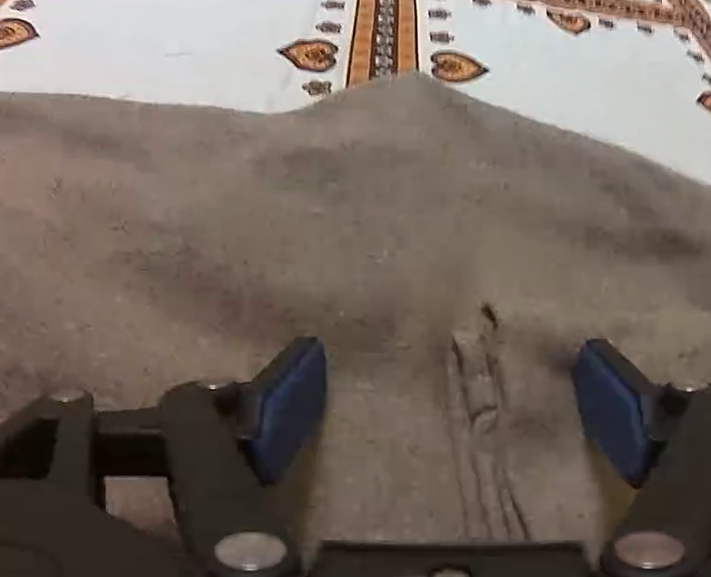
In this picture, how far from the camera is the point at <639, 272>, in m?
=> It's about 0.194 metres away.
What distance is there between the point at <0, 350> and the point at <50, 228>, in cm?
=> Estimated: 3.9 centimetres.
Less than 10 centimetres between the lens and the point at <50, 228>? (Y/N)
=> N
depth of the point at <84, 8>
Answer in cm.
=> I'd estimate 28.0 centimetres.
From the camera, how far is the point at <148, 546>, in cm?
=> Approximately 6.4 centimetres.
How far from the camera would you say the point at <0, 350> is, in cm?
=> 14.4 centimetres or so.
